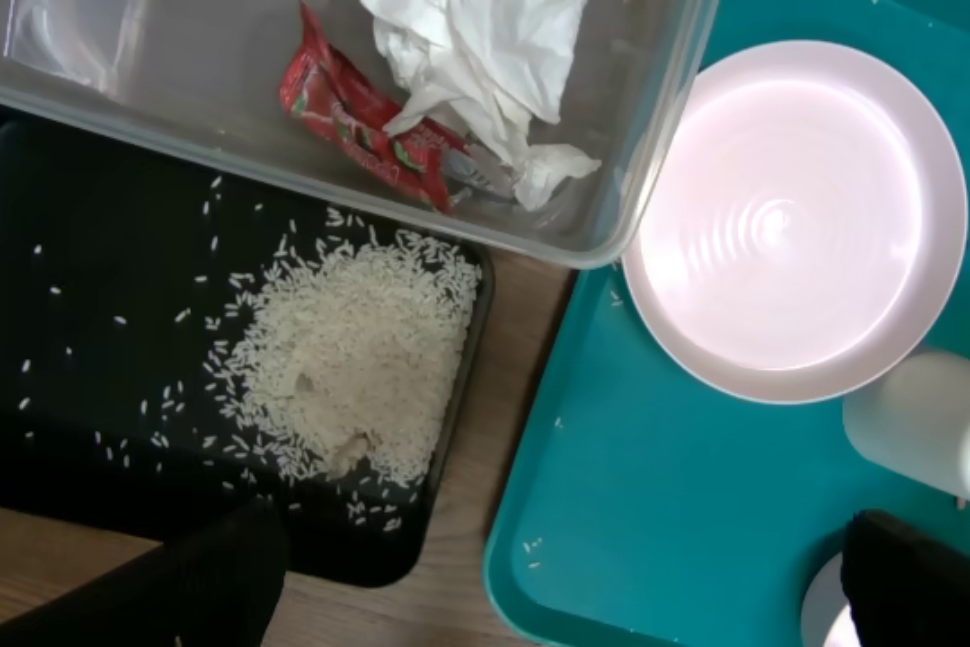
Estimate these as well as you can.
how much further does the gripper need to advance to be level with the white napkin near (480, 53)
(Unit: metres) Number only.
0.205
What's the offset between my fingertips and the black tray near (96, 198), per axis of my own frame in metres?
left: 0.240, up: 0.001, forward: 0.220
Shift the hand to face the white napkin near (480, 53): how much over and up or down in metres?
left: 0.038, up: 0.067
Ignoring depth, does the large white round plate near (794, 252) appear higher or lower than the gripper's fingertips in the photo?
higher
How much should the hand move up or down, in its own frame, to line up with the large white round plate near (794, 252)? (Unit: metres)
down: 0.033
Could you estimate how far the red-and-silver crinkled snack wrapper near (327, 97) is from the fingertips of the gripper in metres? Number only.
0.230
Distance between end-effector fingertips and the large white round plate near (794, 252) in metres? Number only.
0.269
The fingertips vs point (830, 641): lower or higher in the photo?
higher
